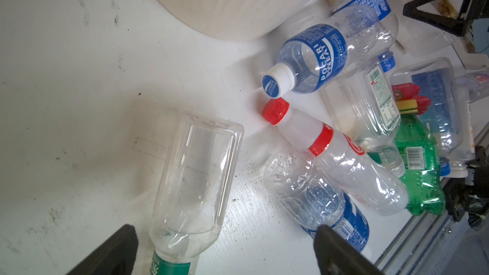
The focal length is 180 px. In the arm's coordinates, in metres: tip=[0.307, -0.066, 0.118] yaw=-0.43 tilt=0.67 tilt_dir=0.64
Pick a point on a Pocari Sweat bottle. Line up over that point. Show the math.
Pocari Sweat bottle: pixel (315, 54)
Spot straight below the gripper: (201, 205)
Offset right in the picture ≈ 0.110 m
Offset up in the picture ≈ 0.130 m
Picture right, in the arm's axes = (cos(yaw), sin(yaw)) = (cos(-0.43), sin(-0.43)) = (0.909, -0.417)
Picture up, in the arm's axes = (-sin(yaw), cos(yaw)) = (0.417, 0.909)
Move = offset right · picture right + offset up · picture up = 0.110 · (0.909, -0.417) + 0.130 · (0.417, 0.909) = (0.154, 0.072) m
New position = tip + move = (0.307, -0.066) + (0.154, 0.072) = (0.461, 0.006) m
Length of the move = √(0.154² + 0.072²) = 0.170 m
Lined up before the move (within 0.02 m)? 0.170 ≥ 0.02, so no
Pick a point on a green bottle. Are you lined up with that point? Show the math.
Green bottle: pixel (415, 140)
Spot straight below the gripper: (201, 205)
Offset right in the picture ≈ 0.314 m
Offset up in the picture ≈ 0.054 m
Picture right, in the arm's axes = (cos(yaw), sin(yaw)) = (cos(-0.43), sin(-0.43)) = (0.909, -0.417)
Picture up, in the arm's axes = (-sin(yaw), cos(yaw)) = (0.417, 0.909)
Move = offset right · picture right + offset up · picture up = 0.314 · (0.909, -0.417) + 0.054 · (0.417, 0.909) = (0.308, -0.082) m
New position = tip + move = (0.307, -0.066) + (0.308, -0.082) = (0.615, -0.148) m
Length of the move = √(0.308² + (-0.082)²) = 0.319 m
Lined up (within 0.02 m)? 0.319 ≥ 0.02, so no
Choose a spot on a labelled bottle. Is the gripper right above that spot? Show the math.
Labelled bottle: pixel (366, 180)
Spot straight below the gripper: (201, 205)
Offset right in the picture ≈ 0.193 m
Offset up in the picture ≈ 0.008 m
Picture right, in the arm's axes = (cos(yaw), sin(yaw)) = (cos(-0.43), sin(-0.43)) = (0.909, -0.417)
Picture up, in the arm's axes = (-sin(yaw), cos(yaw)) = (0.417, 0.909)
Move = offset right · picture right + offset up · picture up = 0.193 · (0.909, -0.417) + 0.008 · (0.417, 0.909) = (0.179, -0.073) m
New position = tip + move = (0.307, -0.066) + (0.179, -0.073) = (0.486, -0.139) m
Length of the move = √(0.179² + (-0.073)²) = 0.193 m
Lined up (within 0.02 m)? 0.193 ≥ 0.02, so no
